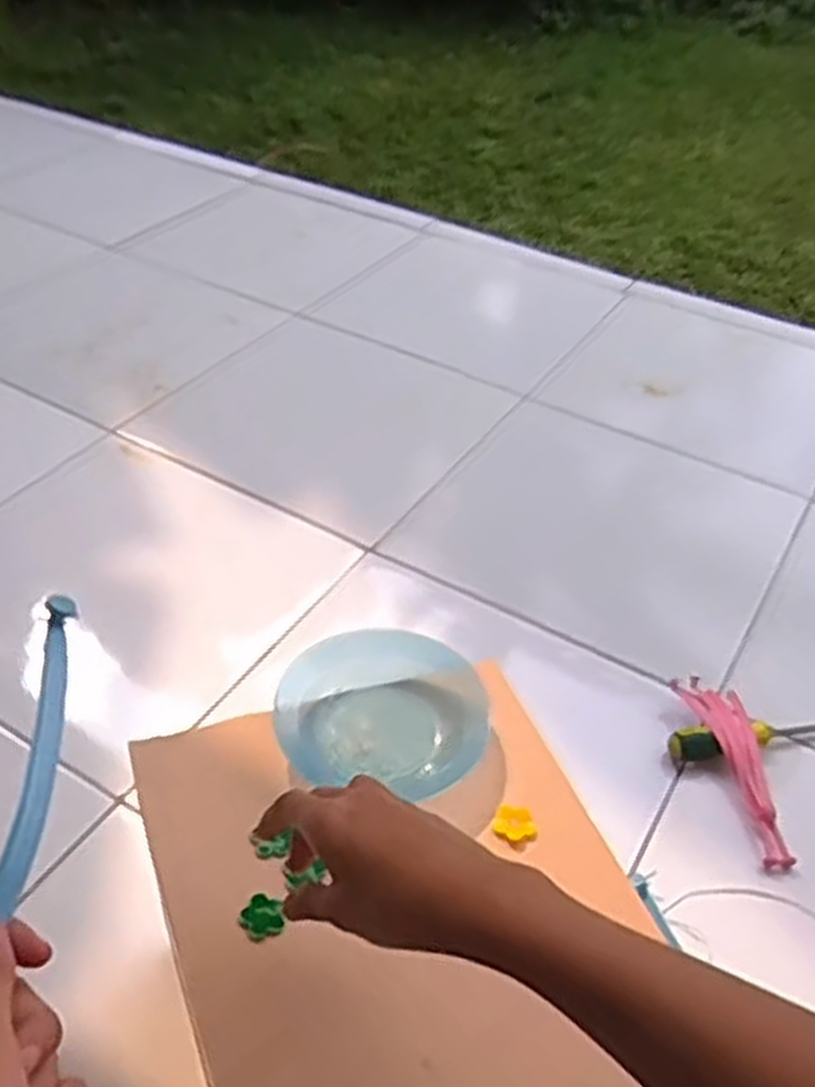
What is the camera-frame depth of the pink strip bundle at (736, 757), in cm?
87.4
